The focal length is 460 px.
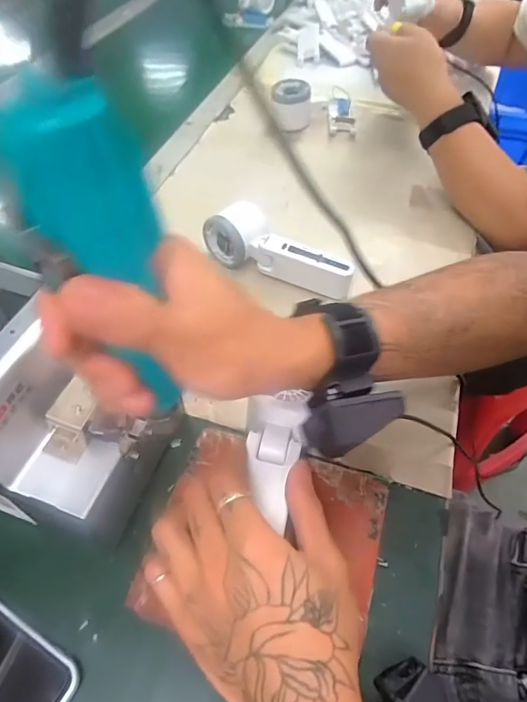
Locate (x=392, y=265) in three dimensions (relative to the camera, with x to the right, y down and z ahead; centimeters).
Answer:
(15.1, -10.0, 53.4)

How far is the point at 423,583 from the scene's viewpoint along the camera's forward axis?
0.329 meters

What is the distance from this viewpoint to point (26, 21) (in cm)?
121.9

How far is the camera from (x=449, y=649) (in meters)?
0.421

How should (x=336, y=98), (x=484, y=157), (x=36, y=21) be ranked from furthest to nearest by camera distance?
1. (x=36, y=21)
2. (x=336, y=98)
3. (x=484, y=157)

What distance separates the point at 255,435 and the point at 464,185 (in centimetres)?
42.5

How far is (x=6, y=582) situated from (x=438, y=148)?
0.599 metres

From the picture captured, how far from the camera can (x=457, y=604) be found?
0.439 meters

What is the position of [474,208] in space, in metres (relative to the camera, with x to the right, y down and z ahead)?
(0.258, -0.175, 0.558)

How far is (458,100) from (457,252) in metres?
0.174

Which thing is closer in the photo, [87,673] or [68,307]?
[68,307]

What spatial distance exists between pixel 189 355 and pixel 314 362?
0.083 meters

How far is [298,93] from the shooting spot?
66.6 cm

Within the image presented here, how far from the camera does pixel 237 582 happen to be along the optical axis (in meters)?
0.235

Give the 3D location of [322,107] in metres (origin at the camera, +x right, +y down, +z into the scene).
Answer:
(0.088, -0.362, 0.678)

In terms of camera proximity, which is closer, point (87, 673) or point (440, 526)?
point (87, 673)

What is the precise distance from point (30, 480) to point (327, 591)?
0.189 metres

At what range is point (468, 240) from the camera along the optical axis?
1.791 ft

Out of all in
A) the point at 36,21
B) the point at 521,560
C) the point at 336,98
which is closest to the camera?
the point at 521,560

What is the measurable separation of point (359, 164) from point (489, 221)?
19.3 cm

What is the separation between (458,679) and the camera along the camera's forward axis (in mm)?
397

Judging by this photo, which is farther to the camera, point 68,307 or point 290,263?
point 290,263

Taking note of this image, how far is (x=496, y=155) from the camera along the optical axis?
0.531 m
